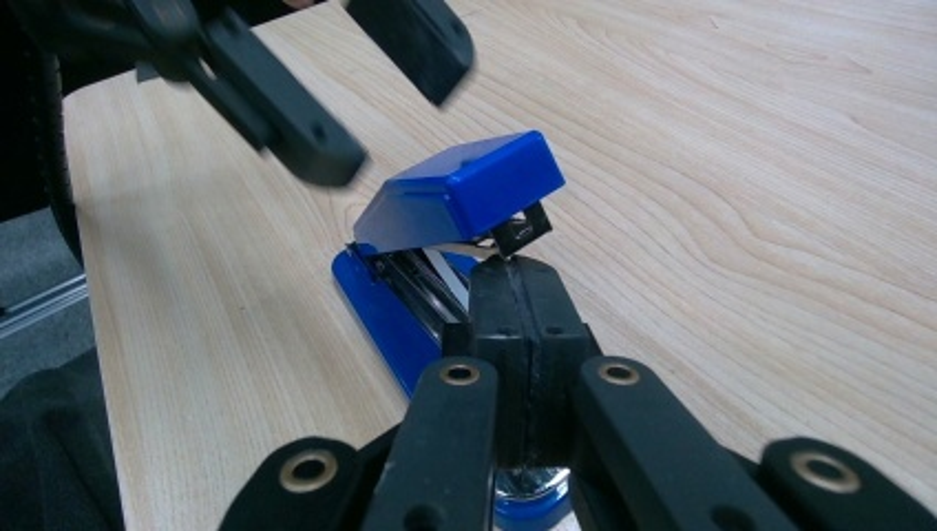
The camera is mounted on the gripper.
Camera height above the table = 15.3 cm
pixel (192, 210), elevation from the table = 0.0 cm
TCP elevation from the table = 6.6 cm
